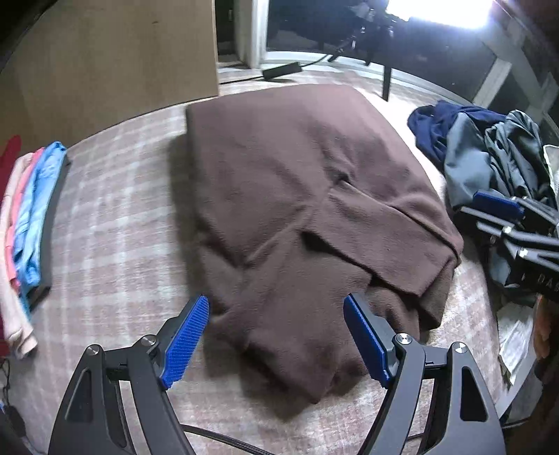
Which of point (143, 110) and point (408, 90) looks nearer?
point (143, 110)

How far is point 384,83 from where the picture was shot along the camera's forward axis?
0.306 m

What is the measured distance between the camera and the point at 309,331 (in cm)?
12.8

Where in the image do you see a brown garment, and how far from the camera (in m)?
(296, 193), 0.165 m

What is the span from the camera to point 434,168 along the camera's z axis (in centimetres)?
25.9

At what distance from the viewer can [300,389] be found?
0.382 feet

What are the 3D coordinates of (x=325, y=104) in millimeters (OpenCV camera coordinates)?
(52, -142, 195)

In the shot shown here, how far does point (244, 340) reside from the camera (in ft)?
0.422

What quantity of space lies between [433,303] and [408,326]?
0.109ft

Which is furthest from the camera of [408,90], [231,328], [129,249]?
[408,90]

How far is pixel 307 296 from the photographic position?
0.138 meters

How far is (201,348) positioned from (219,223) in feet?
0.323

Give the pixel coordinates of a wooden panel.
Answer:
(105, 63)

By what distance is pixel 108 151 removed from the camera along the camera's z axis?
0.756ft

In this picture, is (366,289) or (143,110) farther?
(143,110)

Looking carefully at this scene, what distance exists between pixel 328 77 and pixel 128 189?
0.417 meters

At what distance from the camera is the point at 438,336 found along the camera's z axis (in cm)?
15.4

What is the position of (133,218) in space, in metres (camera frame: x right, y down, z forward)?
(-0.151, -0.019, 0.190)

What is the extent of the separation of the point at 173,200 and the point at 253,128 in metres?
0.107
